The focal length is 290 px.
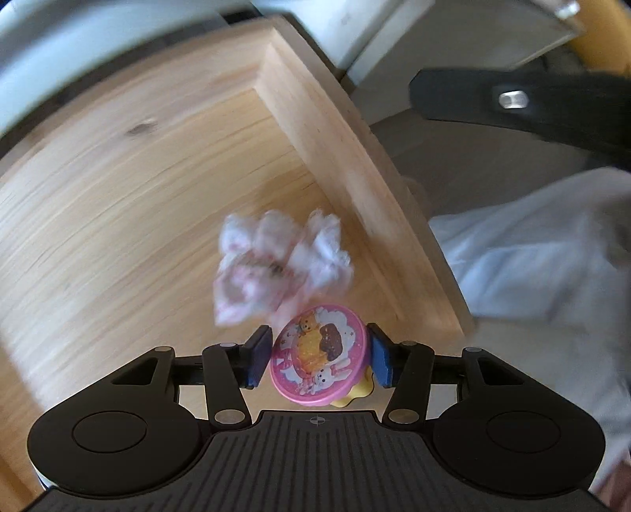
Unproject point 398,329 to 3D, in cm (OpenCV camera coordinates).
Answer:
(6.0, 5.4, 22.2)

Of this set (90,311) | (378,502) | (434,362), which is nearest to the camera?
(378,502)

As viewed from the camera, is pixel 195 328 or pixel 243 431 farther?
pixel 195 328

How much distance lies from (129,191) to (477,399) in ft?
0.651

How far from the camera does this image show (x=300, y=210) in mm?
197

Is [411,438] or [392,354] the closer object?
[411,438]

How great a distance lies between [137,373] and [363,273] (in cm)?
16.7

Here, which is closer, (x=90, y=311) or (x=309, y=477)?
(x=309, y=477)

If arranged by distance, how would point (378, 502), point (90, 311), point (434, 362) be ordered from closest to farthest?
1. point (378, 502)
2. point (434, 362)
3. point (90, 311)

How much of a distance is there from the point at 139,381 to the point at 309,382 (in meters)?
0.069

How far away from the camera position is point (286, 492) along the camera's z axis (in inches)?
1.53

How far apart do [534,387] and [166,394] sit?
0.102m

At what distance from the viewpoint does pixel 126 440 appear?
0.142ft

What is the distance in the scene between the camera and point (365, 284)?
0.213 meters

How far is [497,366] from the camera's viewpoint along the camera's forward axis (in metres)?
0.078

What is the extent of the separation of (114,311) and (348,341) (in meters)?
0.139

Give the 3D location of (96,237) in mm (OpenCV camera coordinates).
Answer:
(-139, -14, 142)

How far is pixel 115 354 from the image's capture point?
143 millimetres

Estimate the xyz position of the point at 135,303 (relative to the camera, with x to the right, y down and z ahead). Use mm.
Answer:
(-112, 26, 151)

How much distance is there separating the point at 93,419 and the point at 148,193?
5.67 inches

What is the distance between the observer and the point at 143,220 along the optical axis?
0.506ft

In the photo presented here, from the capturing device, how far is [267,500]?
0.120 feet

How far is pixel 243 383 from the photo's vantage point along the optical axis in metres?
0.097
